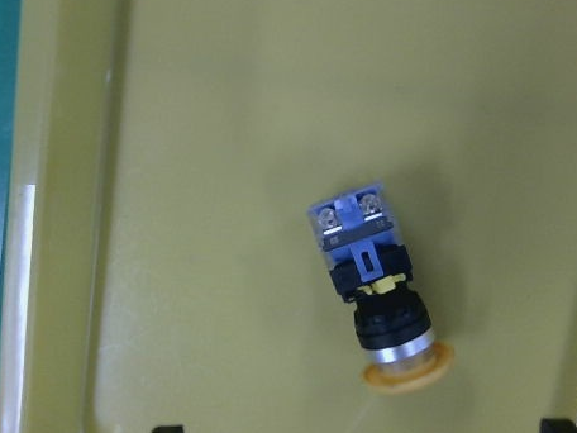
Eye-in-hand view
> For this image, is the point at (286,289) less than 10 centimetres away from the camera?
No
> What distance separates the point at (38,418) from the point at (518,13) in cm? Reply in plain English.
Between the point at (38,418) and the point at (518,13), the distance is 25.6 centimetres.
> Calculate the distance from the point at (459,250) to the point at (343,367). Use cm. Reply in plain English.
The point at (343,367) lies at a distance from the point at (459,250) of about 7.2 centimetres.
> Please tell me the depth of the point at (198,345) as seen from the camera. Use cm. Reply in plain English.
The point at (198,345) sits 26.3 centimetres from the camera.
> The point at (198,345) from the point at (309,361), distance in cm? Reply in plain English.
Straight-line distance, the point at (198,345) to the point at (309,361): 5.0 centimetres.
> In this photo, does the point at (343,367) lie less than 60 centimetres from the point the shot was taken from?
Yes
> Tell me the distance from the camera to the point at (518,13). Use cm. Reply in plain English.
In this image, the depth of the point at (518,13) is roughly 22.6 centimetres.
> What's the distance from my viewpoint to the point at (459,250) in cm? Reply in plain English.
By my estimate, the point at (459,250) is 24.3 centimetres from the camera.
